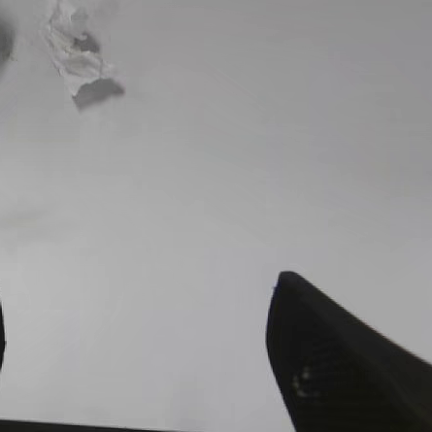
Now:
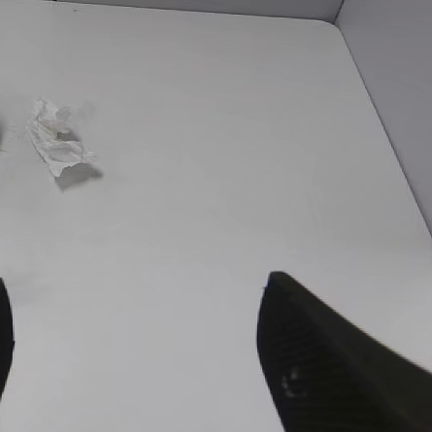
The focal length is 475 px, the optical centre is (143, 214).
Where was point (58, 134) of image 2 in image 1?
[75, 40]
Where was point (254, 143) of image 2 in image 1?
[300, 52]
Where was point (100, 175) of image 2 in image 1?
[122, 91]
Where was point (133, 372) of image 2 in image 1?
[151, 313]
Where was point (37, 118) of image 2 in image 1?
[50, 22]
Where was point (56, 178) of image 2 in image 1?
[73, 96]
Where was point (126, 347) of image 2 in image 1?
[145, 287]
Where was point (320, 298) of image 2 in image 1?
[356, 241]
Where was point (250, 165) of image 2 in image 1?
[293, 81]
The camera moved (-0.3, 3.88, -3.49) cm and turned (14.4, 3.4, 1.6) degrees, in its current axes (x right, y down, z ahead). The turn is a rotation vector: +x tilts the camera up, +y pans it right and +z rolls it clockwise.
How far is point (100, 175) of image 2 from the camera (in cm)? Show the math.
Match in image 1: (122, 91)
Lens distortion: small
Without the rotation = (122, 91) rotated by (-14.4, -3.4, -1.6) degrees = (93, 214)
Parallax in y = 214 - 175 = 39 px
Pixels from centre = 214 - 214 = 0 px
Depth = (focal length * move down - pixels from centre * move ahead) / parallax = (475 * 3.88 - 0 * (-3.49)) / 39 = (1843 - 0) / 39 = 1843 / 39 = 47.3 cm
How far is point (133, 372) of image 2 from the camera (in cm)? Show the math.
Match in image 1: (151, 313)
Lens distortion: small
Without the rotation = (151, 313) rotated by (-14.4, -3.4, -1.6) degrees = (127, 448)
Parallax in y = 448 - 372 = 76 px
Pixels from centre = 448 - 214 = 234 px
Depth = (focal length * move down - pixels from centre * move ahead) / parallax = (475 * 3.88 - 234 * (-3.49)) / 76 = (1843 - (-816.66)) / 76 = 2659.66 / 76 = 35.0 cm
